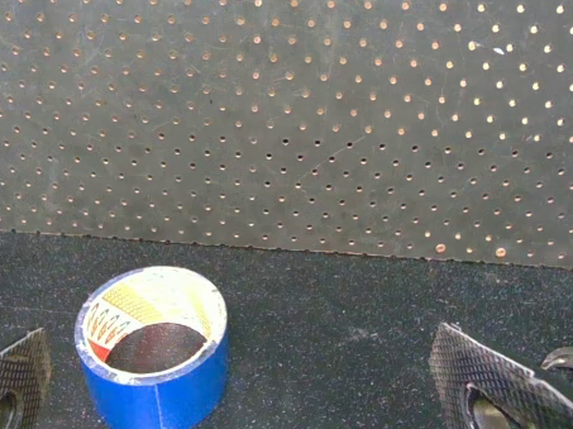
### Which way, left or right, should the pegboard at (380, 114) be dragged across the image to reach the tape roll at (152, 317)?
Left

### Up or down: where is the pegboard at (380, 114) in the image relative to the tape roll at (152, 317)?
Up

